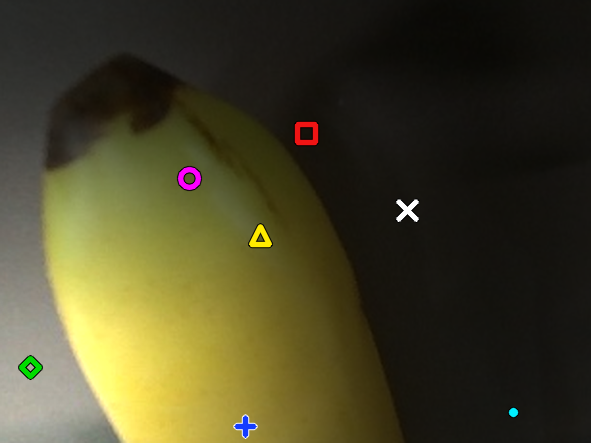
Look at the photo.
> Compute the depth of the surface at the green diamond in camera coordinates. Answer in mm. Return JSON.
{"value_mm": 149}
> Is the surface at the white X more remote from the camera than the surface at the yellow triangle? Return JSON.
{"value": true}
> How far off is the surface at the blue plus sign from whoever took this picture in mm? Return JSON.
{"value_mm": 97}
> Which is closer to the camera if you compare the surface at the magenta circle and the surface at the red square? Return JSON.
{"value": "surface at the magenta circle"}
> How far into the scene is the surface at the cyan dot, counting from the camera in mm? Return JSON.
{"value_mm": 139}
